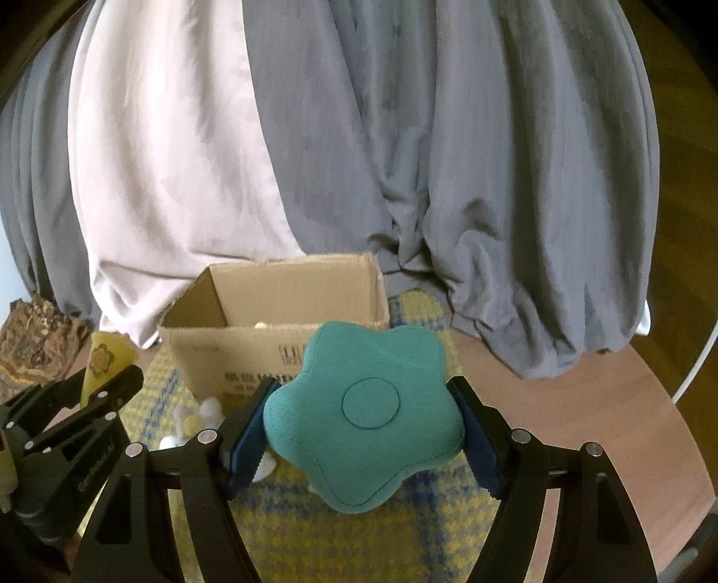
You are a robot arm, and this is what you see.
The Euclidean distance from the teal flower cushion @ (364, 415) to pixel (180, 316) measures 0.27 meters.
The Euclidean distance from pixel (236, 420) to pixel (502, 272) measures 0.46 meters.
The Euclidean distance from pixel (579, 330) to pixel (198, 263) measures 0.65 meters.
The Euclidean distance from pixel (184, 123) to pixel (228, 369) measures 0.37 meters.
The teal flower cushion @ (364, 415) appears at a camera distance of 0.09 meters.
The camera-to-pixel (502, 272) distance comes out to 0.43 meters.
